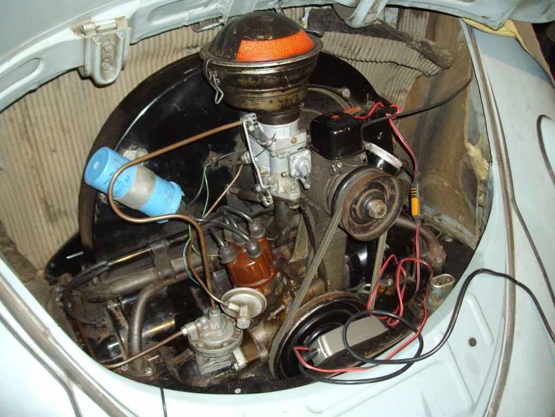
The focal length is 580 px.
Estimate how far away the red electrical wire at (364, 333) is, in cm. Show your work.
Edges: (293, 348), (420, 330)
Real size ≈ 20.5 cm
Apparent size = sqrt((420 - 293)^2 + (348 - 330)^2) = 128 px
Distance from the camera = focal length * real size / apparent size = 580 * 20.5 / 128 = 92.9 cm
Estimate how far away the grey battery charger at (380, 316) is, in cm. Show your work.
Edges: (294, 351), (423, 340)
Real size ≈ 19.9 cm
Apparent size = sqrt((423 - 294)^2 + (351 - 340)^2) = 129 px
Distance from the camera = focal length * real size / apparent size = 580 * 19.9 / 129 = 89.5 cm
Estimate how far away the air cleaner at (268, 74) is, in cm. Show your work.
Edges: (200, 50), (305, 97)
Real size ≈ 14.5 cm
Apparent size = sqrt((305 - 200)^2 + (97 - 50)^2) = 115 px
Distance from the camera = focal length * real size / apparent size = 580 * 14.5 / 115 = 73.1 cm
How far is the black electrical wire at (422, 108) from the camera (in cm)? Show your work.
Edges: (362, 127), (472, 78)
Real size ≈ 20.1 cm
Apparent size = sqrt((472 - 362)^2 + (127 - 78)^2) = 120 px
Distance from the camera = focal length * real size / apparent size = 580 * 20.1 / 120 = 97.2 cm
